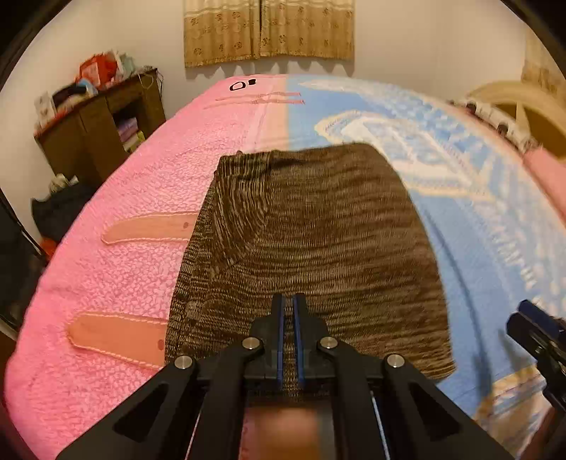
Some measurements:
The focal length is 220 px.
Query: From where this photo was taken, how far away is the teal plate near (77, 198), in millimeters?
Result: Not in view
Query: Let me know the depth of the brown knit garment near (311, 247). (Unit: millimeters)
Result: 154
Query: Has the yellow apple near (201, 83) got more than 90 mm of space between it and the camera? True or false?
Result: Not in this picture
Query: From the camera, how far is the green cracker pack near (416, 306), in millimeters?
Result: Green cracker pack not found
